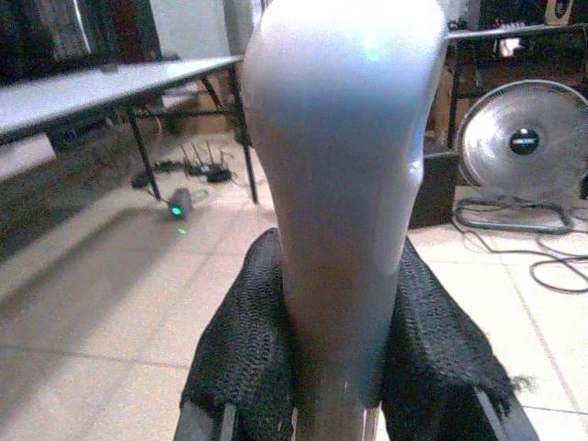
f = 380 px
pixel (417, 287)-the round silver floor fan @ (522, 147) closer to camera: pixel (417, 287)
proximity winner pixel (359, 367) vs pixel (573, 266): pixel (359, 367)
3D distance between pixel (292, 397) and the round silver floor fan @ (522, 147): 140.6 cm
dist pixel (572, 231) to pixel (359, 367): 149.1 cm
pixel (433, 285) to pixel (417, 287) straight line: 0.3 cm
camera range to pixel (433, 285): 6.7 cm
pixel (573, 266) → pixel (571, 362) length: 37.6 cm
